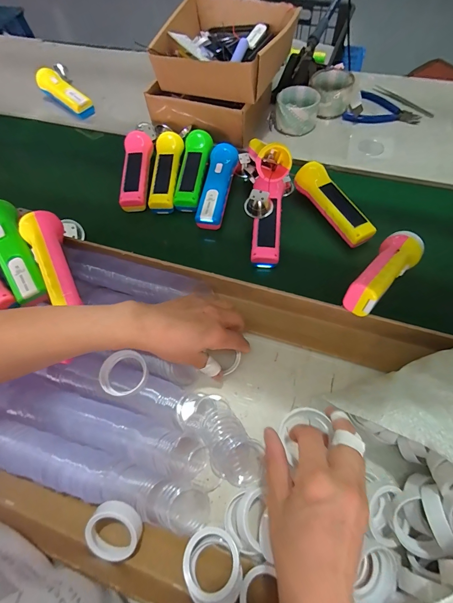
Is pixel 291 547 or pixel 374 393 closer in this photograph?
pixel 291 547

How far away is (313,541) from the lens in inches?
7.82

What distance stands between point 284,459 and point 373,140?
594mm

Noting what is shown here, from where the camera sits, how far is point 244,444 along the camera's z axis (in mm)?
340

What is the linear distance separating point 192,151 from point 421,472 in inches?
22.67

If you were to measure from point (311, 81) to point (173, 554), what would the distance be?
0.804 meters

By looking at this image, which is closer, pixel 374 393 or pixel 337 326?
pixel 374 393

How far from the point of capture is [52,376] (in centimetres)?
36.4

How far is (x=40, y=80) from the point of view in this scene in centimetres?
66.4

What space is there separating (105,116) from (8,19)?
1.698 m

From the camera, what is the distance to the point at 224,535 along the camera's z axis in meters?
0.291

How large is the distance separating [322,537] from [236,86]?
613 millimetres

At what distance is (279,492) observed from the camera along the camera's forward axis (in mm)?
232

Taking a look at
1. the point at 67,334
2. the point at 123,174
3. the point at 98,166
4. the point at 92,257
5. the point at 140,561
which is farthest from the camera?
the point at 98,166

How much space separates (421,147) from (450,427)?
53.1 centimetres

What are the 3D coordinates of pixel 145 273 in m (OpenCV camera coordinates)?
(-0.114, -0.039, 0.410)

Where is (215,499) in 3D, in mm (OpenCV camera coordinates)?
(-12, 221, 326)

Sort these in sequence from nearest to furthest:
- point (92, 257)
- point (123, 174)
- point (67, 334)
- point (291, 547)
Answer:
point (291, 547) < point (67, 334) < point (92, 257) < point (123, 174)

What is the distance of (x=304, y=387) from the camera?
361mm

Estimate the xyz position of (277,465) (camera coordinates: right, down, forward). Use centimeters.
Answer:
(4.3, 13.9, 24.8)

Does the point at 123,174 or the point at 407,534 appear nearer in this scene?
the point at 407,534

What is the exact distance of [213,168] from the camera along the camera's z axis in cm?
50.9

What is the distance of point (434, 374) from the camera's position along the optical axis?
0.930 feet
